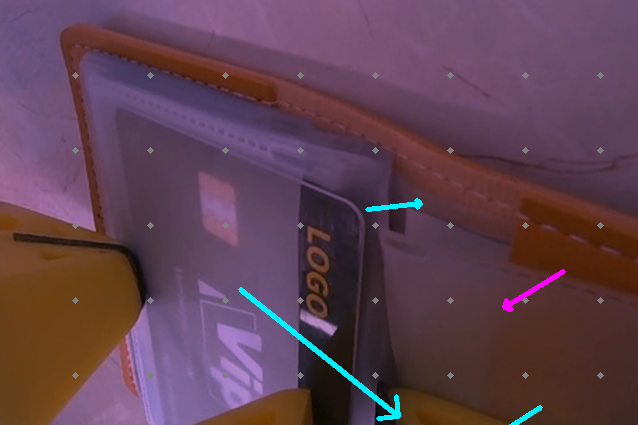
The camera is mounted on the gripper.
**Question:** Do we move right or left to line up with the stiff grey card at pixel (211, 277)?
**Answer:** With the gripper as reference, the stiff grey card at pixel (211, 277) sits to the left.

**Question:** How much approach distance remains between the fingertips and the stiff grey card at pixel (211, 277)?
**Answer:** Moving straight along its axis, the tool tip reaches the level of the stiff grey card at pixel (211, 277) after 15 mm.

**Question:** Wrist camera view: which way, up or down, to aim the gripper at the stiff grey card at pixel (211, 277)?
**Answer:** The gripper, to aim squarely at the stiff grey card at pixel (211, 277), must move in the image up.

